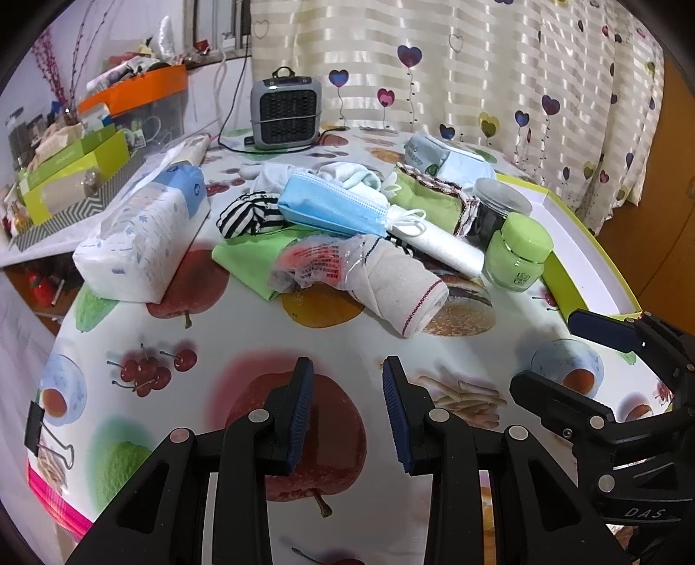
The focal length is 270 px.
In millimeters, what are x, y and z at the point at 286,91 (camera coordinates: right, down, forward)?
(-95, -319, 324)

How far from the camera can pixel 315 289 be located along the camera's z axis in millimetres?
206

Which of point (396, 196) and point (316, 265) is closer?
point (316, 265)

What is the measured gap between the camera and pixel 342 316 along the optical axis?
19.1cm

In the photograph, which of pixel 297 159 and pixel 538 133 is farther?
pixel 538 133

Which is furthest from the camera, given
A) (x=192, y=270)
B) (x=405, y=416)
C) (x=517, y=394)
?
(x=192, y=270)

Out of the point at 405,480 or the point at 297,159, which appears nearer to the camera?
the point at 405,480

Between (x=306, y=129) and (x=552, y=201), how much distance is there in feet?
1.480

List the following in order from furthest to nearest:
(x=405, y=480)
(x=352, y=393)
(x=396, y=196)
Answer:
(x=396, y=196)
(x=352, y=393)
(x=405, y=480)

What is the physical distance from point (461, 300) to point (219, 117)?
28.62 inches

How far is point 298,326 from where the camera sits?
0.184 metres

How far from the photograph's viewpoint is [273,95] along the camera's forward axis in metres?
0.321

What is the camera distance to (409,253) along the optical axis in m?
0.232

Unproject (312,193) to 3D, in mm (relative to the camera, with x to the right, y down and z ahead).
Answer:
(-25, -73, 181)

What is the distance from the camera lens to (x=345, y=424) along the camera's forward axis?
0.142 m

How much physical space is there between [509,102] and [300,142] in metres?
0.572

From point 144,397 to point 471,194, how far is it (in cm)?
32.0

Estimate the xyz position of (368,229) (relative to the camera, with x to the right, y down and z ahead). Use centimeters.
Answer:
(1.6, -4.9, 19.5)

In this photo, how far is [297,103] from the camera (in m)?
0.347

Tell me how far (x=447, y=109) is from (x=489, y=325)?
0.626 m

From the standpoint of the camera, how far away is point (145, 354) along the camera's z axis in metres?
0.155

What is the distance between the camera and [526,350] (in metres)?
0.180
